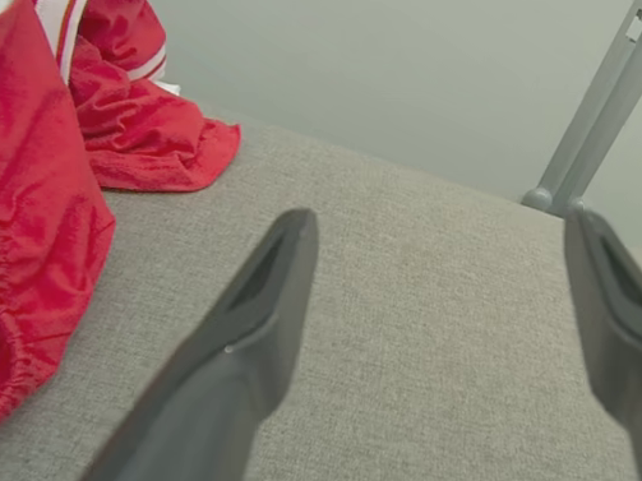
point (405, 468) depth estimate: 241 mm
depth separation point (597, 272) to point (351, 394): 173 mm
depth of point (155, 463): 71 mm
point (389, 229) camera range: 367 mm
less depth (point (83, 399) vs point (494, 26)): point (83, 399)
